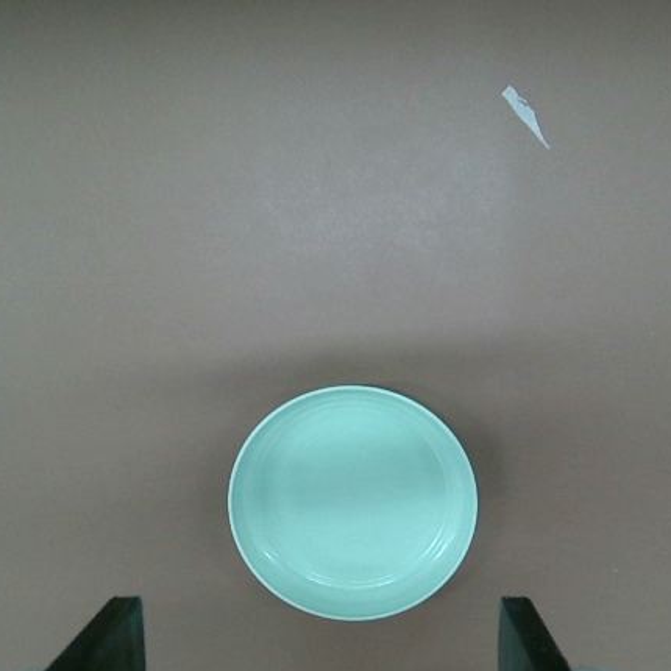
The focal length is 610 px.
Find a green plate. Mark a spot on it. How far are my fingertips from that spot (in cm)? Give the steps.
Where the fingertips would meet: at (322, 610), depth ~ 16.4 cm
Green plate: at (353, 492), depth ~ 49.6 cm
Ahead = object depth - fingertip depth = 49.6 - 16.4 = 33.2 cm
Right of the fingertips ~ 0.4 cm
Down from the fingertips ~ 2.9 cm
Total distance = sqrt(ahead**2 + right**2 + down**2) = sqrt(33.2**2 + 0.4**2 + 2.9**2) = 33.3 cm
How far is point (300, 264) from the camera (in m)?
0.469
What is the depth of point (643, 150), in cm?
45.0
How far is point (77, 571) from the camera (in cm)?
51.7
